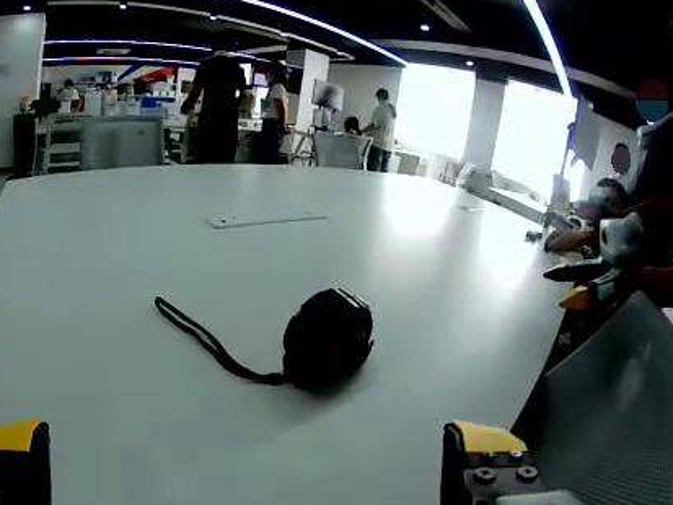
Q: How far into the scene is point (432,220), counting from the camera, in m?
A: roughly 1.10 m
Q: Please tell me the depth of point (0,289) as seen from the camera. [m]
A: roughly 0.28 m
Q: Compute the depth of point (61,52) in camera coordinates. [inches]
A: roughly 158 in
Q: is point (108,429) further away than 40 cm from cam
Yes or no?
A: no
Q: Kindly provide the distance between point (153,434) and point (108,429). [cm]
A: roughly 4 cm
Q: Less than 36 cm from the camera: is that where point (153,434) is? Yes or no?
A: yes
